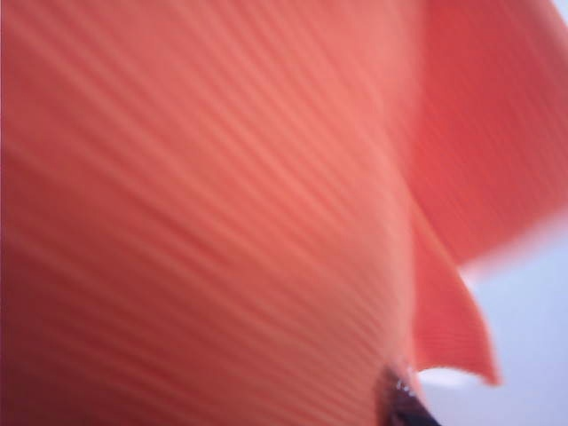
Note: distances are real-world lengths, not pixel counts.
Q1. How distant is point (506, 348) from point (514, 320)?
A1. 19 millimetres.

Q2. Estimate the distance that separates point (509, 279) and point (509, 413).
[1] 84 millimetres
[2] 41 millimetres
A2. 1

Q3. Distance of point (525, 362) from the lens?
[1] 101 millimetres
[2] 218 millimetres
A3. 2

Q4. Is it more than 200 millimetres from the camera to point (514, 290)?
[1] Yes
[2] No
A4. 1

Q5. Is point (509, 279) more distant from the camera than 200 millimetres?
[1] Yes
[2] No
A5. 1

